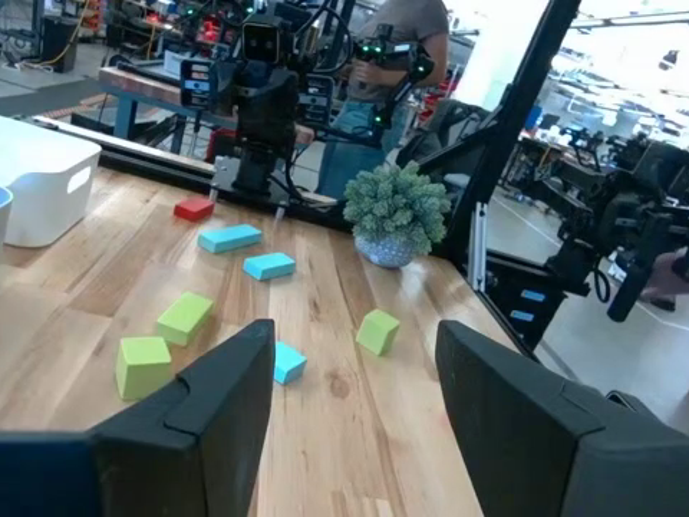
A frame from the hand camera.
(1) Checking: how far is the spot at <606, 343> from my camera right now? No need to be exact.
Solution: It's about 3.3 metres away.
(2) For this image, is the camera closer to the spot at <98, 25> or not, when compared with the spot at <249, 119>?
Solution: No.
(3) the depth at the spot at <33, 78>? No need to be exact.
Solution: Approximately 4.4 metres.
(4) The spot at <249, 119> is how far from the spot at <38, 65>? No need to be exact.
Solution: 5.3 metres
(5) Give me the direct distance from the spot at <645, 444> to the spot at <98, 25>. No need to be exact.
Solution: Around 5.7 metres, point to point.
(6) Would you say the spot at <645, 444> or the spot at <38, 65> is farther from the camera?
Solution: The spot at <38, 65> lies farther out.
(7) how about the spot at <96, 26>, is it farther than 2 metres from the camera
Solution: Yes.
